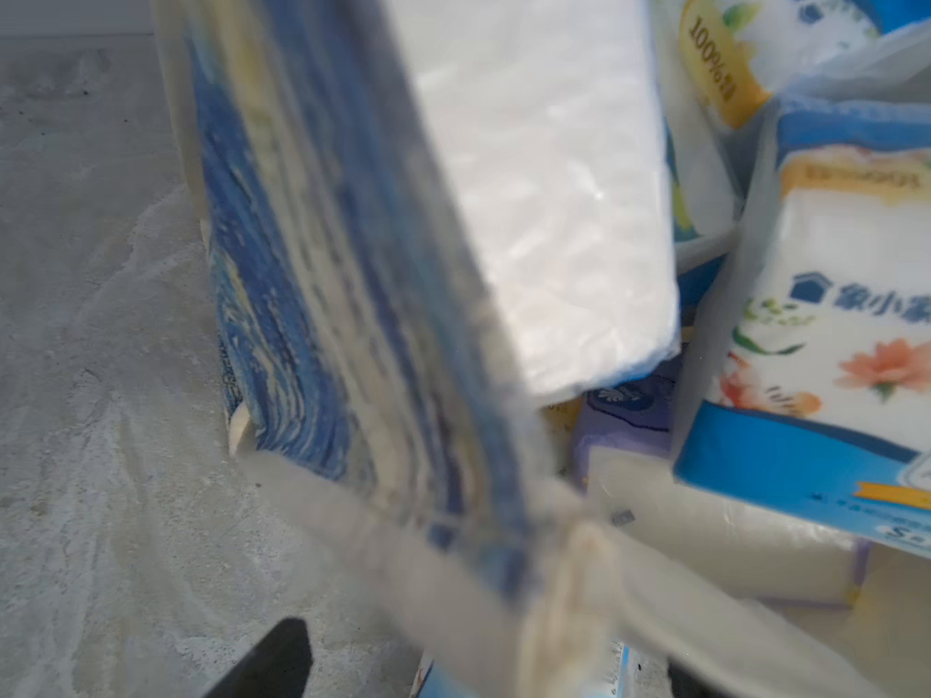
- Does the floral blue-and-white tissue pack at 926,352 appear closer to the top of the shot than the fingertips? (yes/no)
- Yes
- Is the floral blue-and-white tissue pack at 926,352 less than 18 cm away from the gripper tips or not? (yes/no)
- Yes
